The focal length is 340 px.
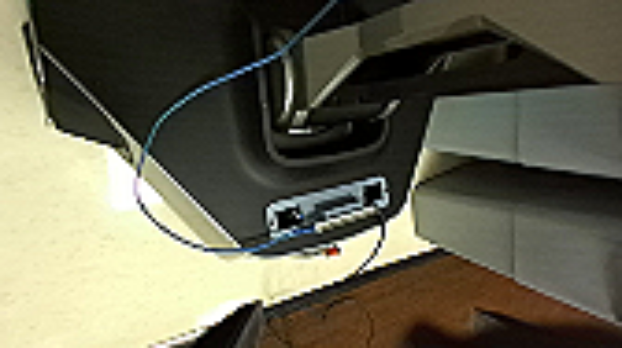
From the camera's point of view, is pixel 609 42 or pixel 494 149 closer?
pixel 609 42

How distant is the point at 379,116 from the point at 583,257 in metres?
0.589

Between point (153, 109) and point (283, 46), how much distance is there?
0.167 metres

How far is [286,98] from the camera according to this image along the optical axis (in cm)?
39.2

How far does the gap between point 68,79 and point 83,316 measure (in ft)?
1.808

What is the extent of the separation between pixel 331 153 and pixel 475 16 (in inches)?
11.60

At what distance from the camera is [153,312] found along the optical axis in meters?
0.748

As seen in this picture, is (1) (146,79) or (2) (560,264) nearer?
(1) (146,79)

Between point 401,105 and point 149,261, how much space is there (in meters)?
0.611

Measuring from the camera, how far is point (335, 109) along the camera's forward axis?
0.428m

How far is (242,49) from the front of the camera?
16.78 inches

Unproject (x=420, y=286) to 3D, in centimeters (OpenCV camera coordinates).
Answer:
(38.9, 40.3, 119.6)

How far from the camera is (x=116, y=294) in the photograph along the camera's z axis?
2.326 feet

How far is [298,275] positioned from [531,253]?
0.579 m

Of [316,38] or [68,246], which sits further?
[68,246]

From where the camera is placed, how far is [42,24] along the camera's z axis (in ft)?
1.140

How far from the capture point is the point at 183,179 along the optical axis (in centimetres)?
40.6

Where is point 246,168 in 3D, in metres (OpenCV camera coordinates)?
(-0.085, -0.007, 0.441)

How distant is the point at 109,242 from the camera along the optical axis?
27.12 inches

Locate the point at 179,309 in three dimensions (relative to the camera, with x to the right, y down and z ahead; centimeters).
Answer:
(-30.1, 31.1, 77.2)

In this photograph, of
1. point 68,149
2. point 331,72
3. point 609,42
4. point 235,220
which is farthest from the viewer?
point 68,149

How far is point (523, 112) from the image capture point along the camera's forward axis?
76.2cm

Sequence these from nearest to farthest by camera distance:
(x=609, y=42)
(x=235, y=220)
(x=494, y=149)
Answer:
(x=609, y=42), (x=235, y=220), (x=494, y=149)
